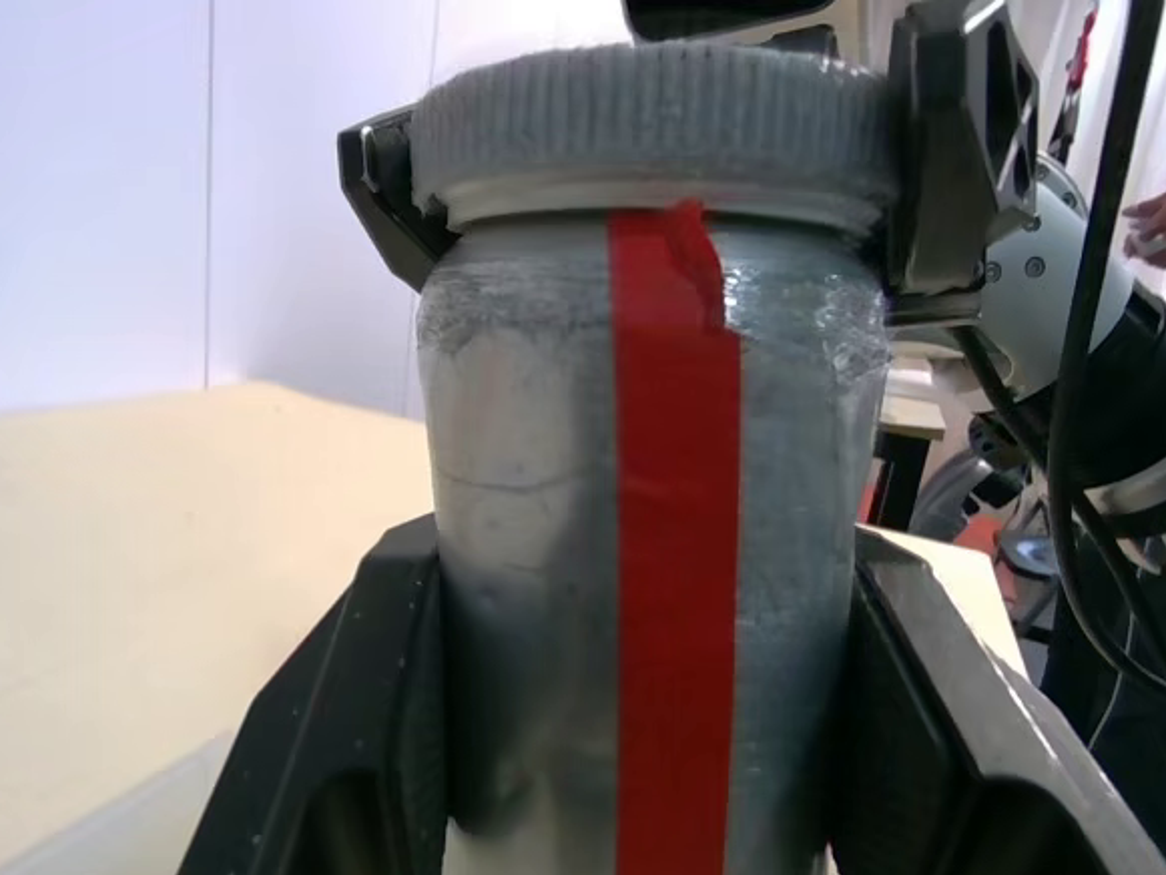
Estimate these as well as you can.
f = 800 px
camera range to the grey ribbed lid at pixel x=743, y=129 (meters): 0.060
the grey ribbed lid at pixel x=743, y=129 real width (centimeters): 1.2
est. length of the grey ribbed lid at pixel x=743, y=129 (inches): 1.6
